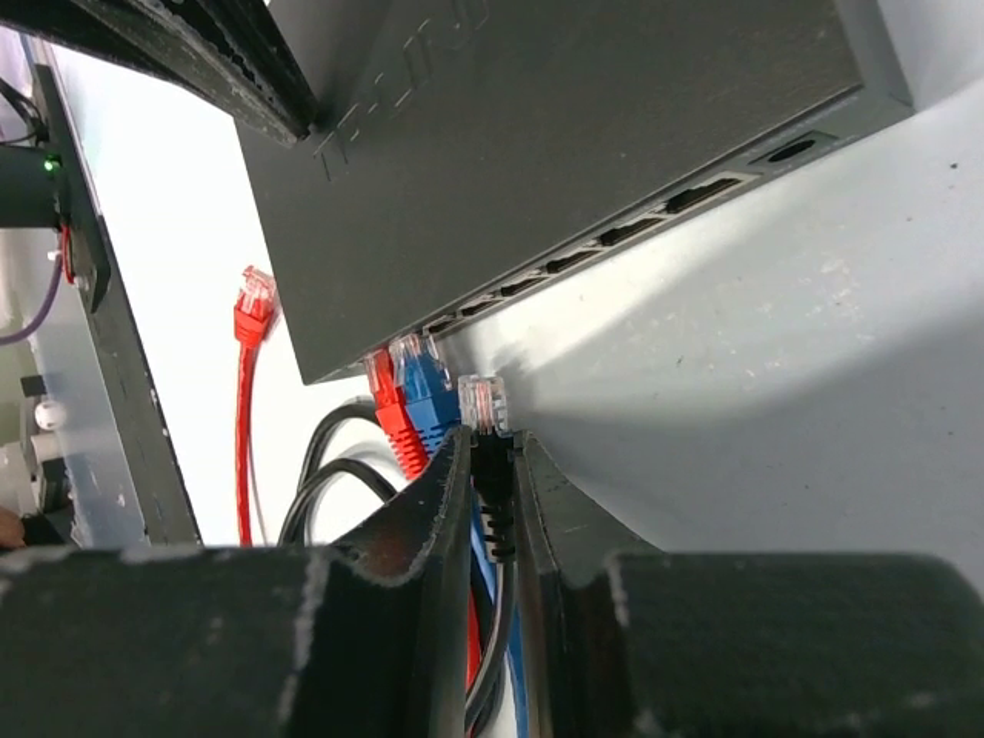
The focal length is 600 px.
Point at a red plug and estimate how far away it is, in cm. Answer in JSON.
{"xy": [386, 403], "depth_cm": 17.1}
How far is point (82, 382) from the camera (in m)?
0.60
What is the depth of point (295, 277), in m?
0.18
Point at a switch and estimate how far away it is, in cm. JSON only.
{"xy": [585, 139], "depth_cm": 10.1}
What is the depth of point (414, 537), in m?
0.08
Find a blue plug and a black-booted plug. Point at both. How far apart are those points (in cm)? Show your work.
Blue plug: at (426, 386), depth ≈ 16.1 cm
Black-booted plug: at (485, 403), depth ≈ 15.1 cm
Gap in the image plane ≈ 1.6 cm
Depth gap = 16.1 − 15.1 = 1.0 cm
Straight-line distance = √(gap in the image plane² + depth gap²) = √(1.6² + 1.0²) = 1.9 cm
